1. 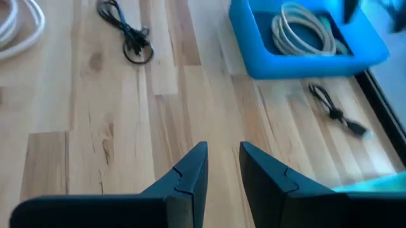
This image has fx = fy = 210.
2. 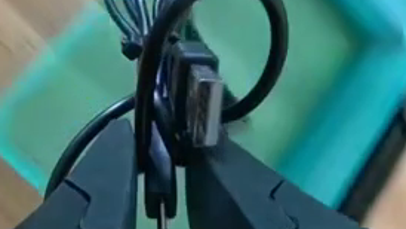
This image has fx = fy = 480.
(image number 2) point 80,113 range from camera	12.0 inches
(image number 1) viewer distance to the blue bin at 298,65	12.5 inches
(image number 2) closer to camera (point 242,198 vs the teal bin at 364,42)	Point 242,198
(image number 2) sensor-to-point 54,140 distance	11.6 inches
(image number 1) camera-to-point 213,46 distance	14.0 inches
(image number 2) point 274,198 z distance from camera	2.9 inches
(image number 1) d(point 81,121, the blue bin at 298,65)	12.4 inches
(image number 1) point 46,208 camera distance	1.4 inches
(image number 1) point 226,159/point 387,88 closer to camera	Point 226,159
